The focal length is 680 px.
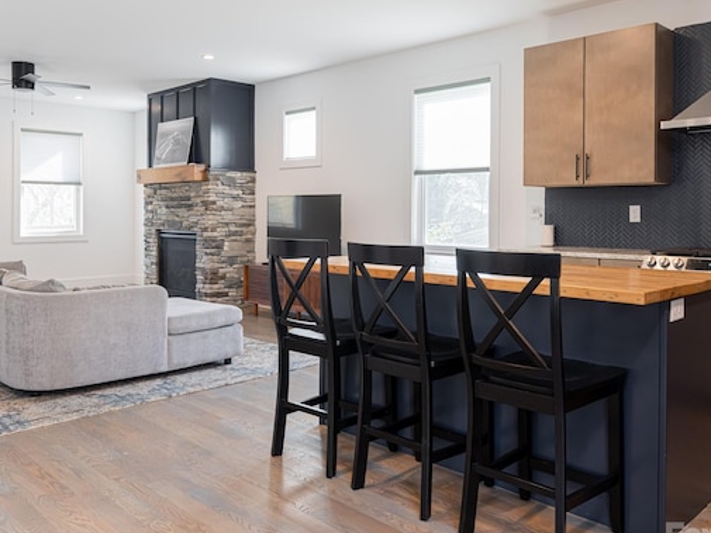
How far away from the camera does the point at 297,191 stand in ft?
25.8

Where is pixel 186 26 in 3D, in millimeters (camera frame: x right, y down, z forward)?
(-1450, -2067, 5814)

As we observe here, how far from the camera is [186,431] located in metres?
3.68

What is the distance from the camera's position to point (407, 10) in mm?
5288

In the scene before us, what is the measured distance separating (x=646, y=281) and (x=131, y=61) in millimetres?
6268

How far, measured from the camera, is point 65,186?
33.1 ft

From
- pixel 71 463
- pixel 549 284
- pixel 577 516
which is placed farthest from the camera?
pixel 71 463

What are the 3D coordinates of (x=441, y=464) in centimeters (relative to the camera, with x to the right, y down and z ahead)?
(40, 93, 317)

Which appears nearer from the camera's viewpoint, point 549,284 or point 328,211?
point 549,284

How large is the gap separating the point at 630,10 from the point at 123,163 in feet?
26.4

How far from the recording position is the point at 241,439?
3529 millimetres

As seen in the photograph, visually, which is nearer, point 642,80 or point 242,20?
point 642,80

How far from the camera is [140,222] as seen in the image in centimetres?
1079

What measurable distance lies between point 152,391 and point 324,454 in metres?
1.71

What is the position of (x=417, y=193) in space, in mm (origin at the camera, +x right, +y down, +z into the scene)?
(598, -706, 6512)

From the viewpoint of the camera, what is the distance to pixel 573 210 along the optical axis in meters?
5.27

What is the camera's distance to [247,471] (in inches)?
121

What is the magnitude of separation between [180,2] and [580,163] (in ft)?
10.6

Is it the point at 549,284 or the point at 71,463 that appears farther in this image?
the point at 71,463

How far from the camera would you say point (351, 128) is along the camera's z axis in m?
7.12

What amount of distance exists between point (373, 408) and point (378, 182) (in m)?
3.87

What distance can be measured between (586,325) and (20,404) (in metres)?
3.41

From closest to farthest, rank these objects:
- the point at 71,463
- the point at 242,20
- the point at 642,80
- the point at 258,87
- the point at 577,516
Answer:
the point at 577,516
the point at 71,463
the point at 642,80
the point at 242,20
the point at 258,87
